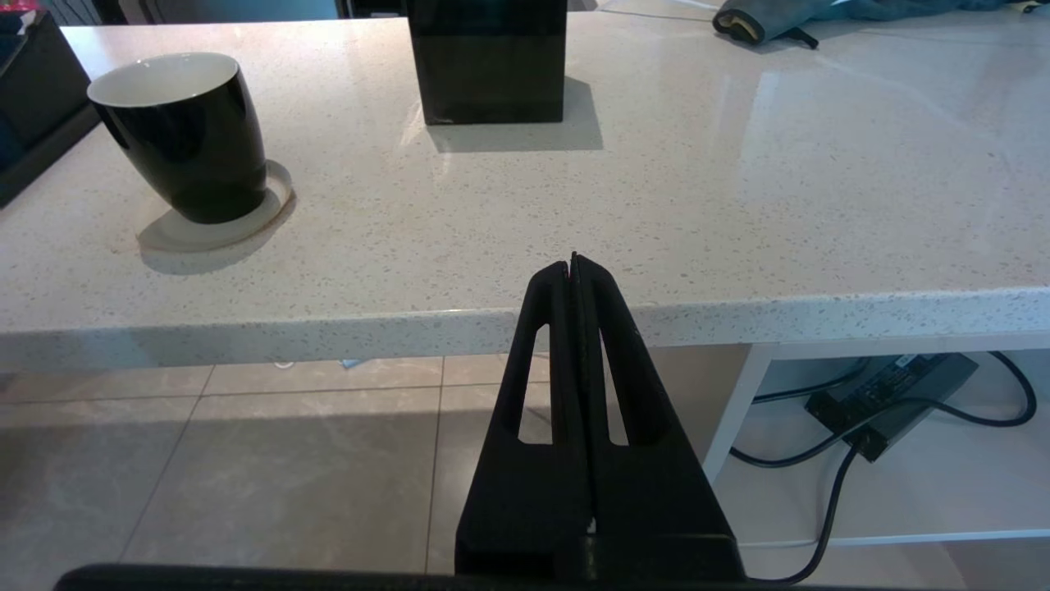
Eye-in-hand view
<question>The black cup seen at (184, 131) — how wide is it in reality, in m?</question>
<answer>0.084 meters.</answer>
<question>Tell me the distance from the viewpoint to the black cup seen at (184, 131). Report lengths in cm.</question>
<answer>32.2 centimeters.</answer>
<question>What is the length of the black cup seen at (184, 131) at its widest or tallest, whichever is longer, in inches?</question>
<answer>4.6 inches.</answer>
